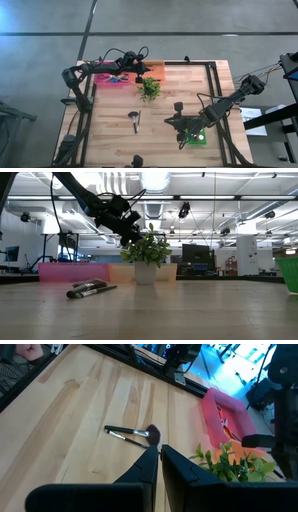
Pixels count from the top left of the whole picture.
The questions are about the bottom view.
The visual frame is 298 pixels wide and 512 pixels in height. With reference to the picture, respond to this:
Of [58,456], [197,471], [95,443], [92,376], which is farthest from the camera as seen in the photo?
[92,376]

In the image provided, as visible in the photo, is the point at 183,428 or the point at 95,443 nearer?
the point at 95,443

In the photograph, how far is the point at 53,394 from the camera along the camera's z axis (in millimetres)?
363

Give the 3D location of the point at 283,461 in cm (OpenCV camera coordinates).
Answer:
(29.0, 7.3, 32.4)

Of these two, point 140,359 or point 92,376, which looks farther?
point 140,359

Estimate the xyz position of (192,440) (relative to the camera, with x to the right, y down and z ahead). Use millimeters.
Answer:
(141, 40, 486)

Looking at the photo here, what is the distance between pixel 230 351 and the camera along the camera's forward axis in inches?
178.34

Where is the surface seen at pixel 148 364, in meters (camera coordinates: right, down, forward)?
(0.000, -0.248, 0.605)

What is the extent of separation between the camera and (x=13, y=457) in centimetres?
25.9

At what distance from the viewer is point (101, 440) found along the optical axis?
0.349 m

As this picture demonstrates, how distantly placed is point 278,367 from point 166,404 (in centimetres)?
30.5

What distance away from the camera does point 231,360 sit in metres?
4.569

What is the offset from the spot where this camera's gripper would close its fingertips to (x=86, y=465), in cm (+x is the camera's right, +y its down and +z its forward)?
(-13.4, 5.8, 19.4)

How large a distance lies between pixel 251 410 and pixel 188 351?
11.123 feet

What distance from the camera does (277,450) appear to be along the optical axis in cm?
32.5

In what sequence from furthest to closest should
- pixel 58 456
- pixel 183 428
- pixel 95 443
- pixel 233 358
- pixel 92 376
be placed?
pixel 233 358, pixel 183 428, pixel 92 376, pixel 95 443, pixel 58 456

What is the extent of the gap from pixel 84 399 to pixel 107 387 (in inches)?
3.54

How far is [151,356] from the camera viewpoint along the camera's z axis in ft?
2.181

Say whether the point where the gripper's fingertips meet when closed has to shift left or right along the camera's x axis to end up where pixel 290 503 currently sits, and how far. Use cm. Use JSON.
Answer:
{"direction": "right", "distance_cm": 2.4}

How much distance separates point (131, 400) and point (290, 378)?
38.1cm

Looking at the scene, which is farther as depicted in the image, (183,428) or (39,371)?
(183,428)

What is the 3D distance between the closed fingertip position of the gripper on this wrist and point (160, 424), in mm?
357

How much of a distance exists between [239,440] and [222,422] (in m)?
0.093

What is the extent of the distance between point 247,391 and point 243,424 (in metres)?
3.605

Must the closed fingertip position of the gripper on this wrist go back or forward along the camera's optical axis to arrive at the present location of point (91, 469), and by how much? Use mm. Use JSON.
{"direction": "forward", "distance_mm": 194}

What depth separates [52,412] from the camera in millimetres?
335

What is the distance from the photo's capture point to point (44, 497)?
36 mm
